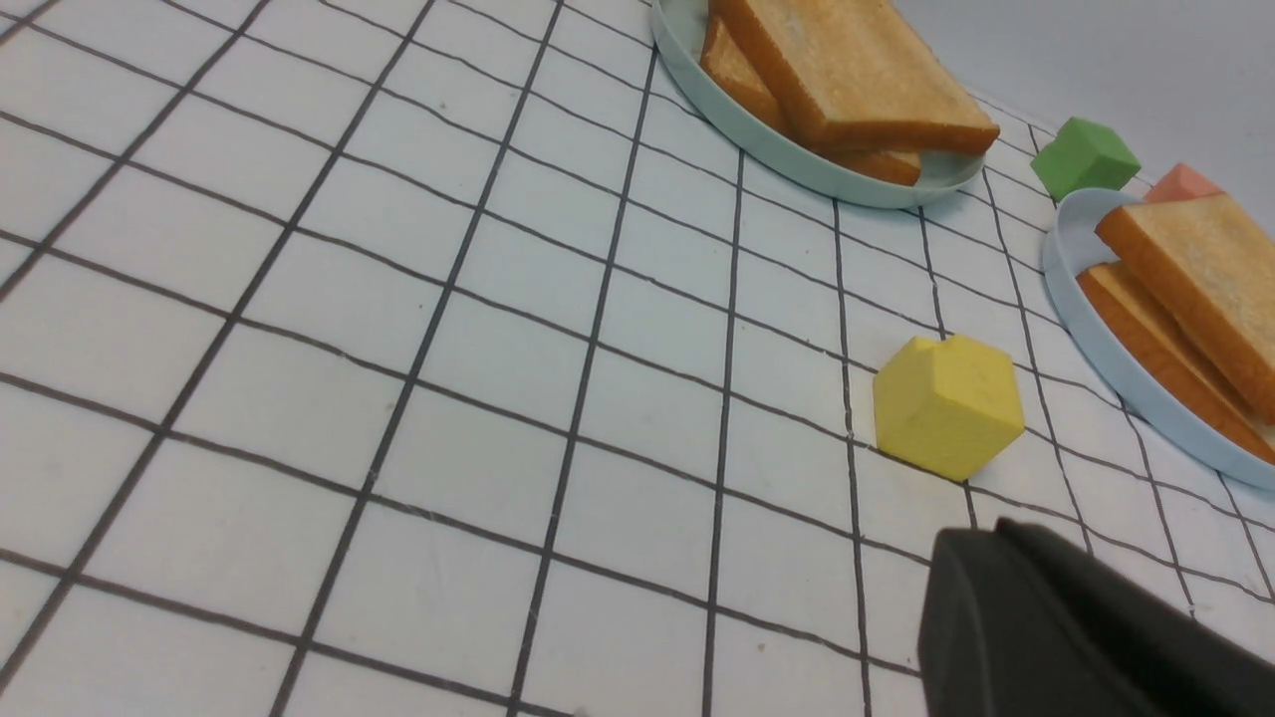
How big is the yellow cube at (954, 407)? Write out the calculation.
True size ~ 4.7 cm
Edges: (874, 412), (1020, 404)
Size in the image = sqrt((1020 - 874)**2 + (412 - 404)**2) = 146 px
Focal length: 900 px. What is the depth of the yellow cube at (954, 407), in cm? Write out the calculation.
Distance from the camera = focal length * true size / size in the image = 900 * 4.7 / 146 = 29.0 cm
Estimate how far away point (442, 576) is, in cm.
21.3
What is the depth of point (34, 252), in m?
0.223
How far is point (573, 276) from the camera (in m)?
0.299
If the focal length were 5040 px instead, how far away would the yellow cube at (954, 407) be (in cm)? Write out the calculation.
Distance from the camera = focal length * true size / size in the image = 5040 * 4.7 / 146 = 162.2 cm
